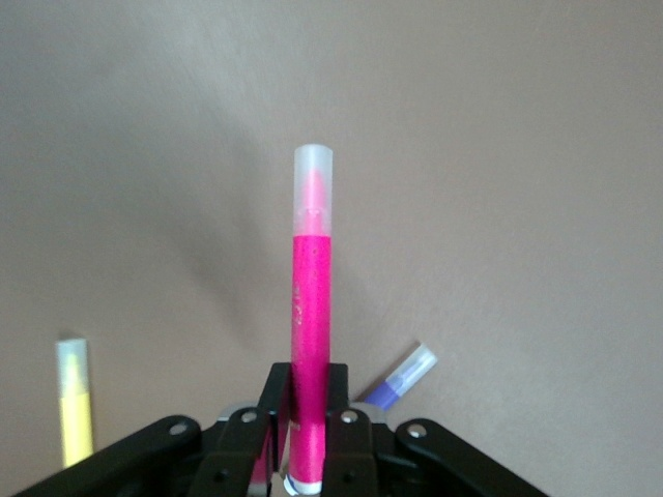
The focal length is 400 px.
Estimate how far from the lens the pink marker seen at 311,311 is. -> 0.151 metres
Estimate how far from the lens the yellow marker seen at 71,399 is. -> 0.254 metres
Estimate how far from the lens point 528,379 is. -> 0.278 metres
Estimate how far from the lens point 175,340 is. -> 0.267 metres
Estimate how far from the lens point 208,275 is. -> 0.268 metres
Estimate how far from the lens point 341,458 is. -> 0.093 metres
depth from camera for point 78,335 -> 0.264 metres
